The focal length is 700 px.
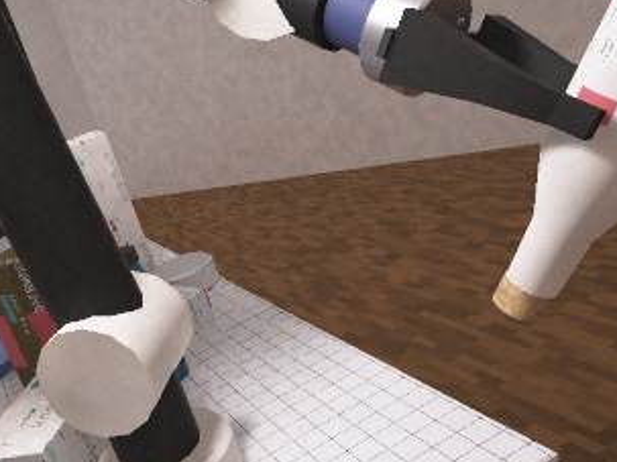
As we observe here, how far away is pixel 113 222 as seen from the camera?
867 mm

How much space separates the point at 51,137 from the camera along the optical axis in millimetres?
409

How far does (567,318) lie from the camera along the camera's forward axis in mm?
1757

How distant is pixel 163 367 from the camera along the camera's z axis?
0.439 m

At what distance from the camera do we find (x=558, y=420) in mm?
1417

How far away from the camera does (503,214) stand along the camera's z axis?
97.61 inches

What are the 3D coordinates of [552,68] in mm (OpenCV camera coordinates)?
(136, -92, 422)

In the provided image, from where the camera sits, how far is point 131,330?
1.391 ft

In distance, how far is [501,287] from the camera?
415mm

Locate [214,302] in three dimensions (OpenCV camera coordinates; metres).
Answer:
(-0.111, 0.084, 0.813)

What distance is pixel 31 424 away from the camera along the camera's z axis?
1.690 ft
